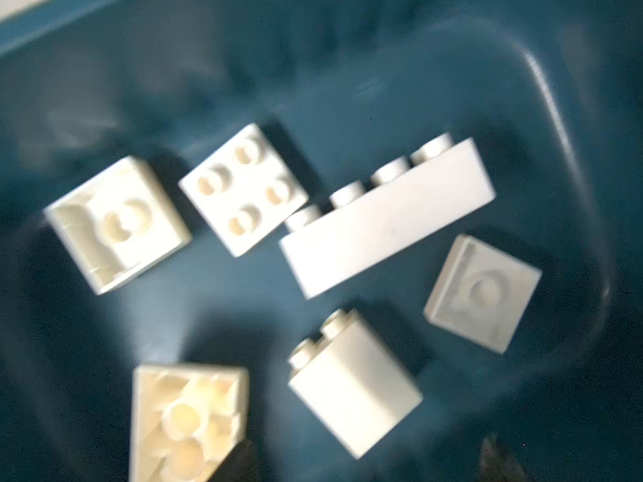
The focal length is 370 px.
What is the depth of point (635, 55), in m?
0.110
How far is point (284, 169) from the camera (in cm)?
13.0
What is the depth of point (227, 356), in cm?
14.6
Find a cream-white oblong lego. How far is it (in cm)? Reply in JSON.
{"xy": [119, 225], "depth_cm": 12.7}
